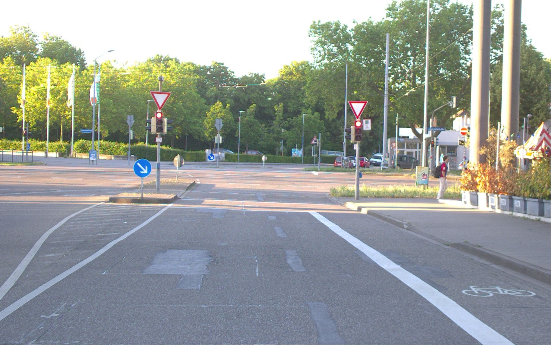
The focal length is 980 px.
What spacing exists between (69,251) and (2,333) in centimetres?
736

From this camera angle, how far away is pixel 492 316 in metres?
9.47

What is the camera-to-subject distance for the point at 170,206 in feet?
94.9

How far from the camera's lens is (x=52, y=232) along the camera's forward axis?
1902cm

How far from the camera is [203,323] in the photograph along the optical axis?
900cm

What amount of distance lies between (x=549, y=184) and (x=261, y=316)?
1594cm

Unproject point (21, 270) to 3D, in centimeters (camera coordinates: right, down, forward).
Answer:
(-332, 132, 1296)

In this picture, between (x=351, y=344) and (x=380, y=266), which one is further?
(x=380, y=266)

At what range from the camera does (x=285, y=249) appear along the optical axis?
16384mm

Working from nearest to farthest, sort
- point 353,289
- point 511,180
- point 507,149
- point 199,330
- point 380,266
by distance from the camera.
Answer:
point 199,330 < point 353,289 < point 380,266 < point 511,180 < point 507,149

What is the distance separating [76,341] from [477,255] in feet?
30.3

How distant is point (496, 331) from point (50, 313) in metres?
4.16

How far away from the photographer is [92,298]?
10.4m

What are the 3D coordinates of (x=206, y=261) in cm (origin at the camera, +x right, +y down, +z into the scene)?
(-100, 135, 1458)

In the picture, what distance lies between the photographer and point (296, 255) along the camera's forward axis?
15574mm

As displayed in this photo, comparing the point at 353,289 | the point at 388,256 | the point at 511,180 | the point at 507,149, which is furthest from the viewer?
the point at 507,149

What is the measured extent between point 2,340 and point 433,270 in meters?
6.86

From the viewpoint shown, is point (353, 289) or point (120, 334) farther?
point (353, 289)

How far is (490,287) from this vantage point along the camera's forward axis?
11.6 m

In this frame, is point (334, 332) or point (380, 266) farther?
point (380, 266)

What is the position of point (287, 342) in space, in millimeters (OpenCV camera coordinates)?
(118, 1422, 8107)

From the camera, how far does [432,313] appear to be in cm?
973

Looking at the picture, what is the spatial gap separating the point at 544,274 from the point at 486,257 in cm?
310
